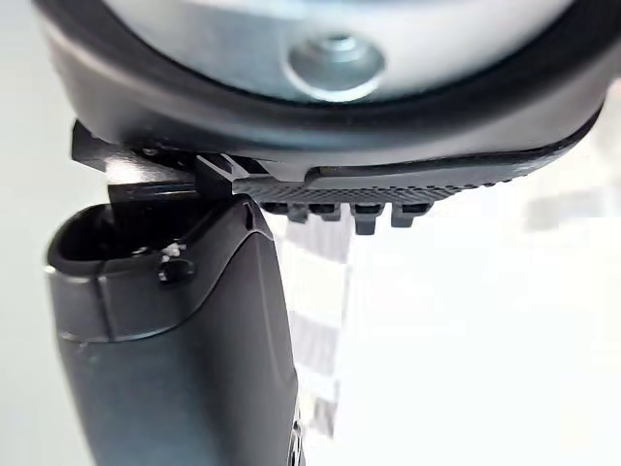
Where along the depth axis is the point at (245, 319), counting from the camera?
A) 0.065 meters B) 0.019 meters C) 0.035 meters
A
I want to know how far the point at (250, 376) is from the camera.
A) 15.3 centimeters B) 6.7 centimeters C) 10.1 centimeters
B
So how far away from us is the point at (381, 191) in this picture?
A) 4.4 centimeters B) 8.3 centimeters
B
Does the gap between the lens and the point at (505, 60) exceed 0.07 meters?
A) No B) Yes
A
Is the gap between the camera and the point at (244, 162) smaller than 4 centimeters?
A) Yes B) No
B
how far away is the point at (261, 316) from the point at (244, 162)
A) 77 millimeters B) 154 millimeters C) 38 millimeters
C
